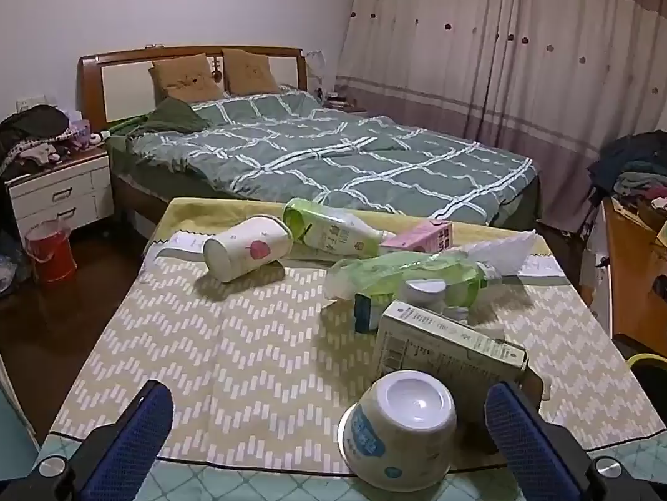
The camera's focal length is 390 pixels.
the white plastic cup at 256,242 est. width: 5.6 cm
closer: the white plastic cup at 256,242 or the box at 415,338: the box
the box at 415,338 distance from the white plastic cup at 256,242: 22.6 cm
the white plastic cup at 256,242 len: 10.6 cm
